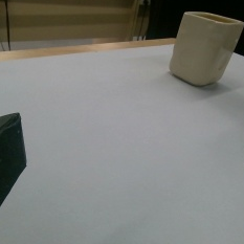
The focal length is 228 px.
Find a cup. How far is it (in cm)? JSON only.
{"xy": [204, 50], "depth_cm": 36.0}
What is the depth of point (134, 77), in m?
0.393
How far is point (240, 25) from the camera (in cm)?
35.8
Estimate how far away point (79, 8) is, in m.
1.630
